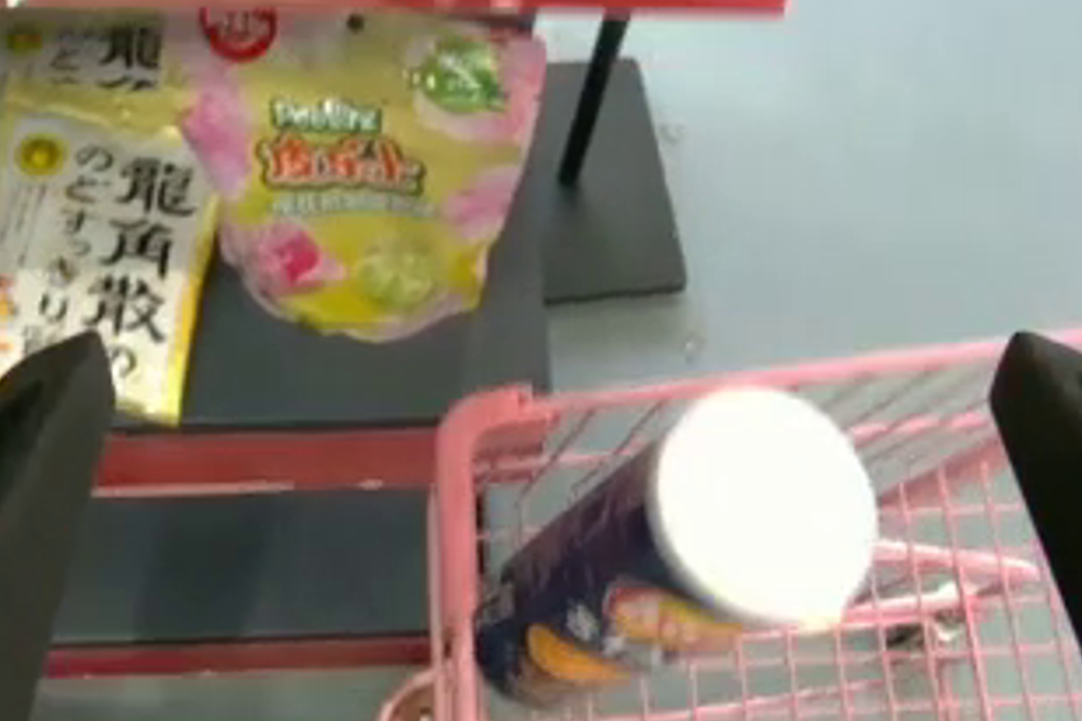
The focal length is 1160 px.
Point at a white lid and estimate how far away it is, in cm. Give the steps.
Pixel: (761, 495)
Endpoints: (761, 390), (761, 621)
Apparent span = 621 - 390 = 231 px
True span ≈ 6.3 cm
Depth = focal length × true span / apparent span = 1160 × 6.3 / 231 = 31.6 cm
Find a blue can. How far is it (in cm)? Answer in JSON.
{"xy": [709, 551], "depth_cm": 30.9}
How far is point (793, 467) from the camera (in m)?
0.318
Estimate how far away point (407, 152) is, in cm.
52.1
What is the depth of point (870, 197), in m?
1.320
